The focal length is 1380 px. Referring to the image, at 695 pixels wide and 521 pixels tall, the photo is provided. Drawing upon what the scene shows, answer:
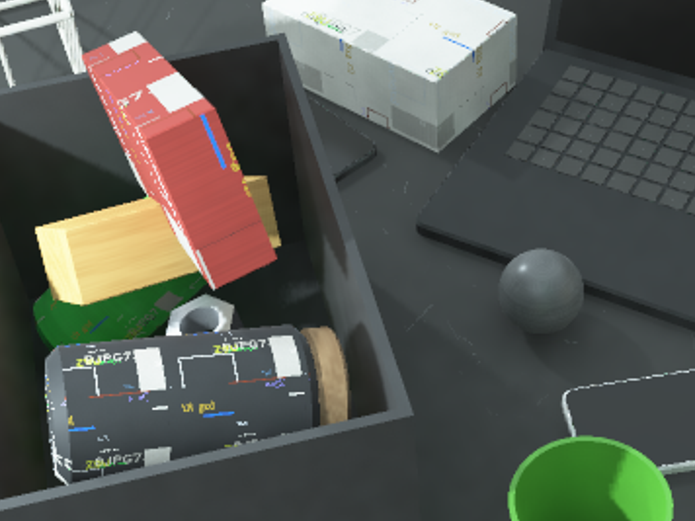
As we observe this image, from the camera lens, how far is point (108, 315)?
0.82 meters

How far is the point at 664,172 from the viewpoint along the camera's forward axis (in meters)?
0.95

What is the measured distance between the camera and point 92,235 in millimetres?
718

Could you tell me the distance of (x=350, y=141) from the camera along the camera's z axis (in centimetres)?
100.4

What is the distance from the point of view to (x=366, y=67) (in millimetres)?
996

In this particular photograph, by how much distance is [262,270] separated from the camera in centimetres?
92.7

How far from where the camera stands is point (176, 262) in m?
0.74

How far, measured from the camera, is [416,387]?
0.85m

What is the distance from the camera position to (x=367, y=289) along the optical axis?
2.222 feet
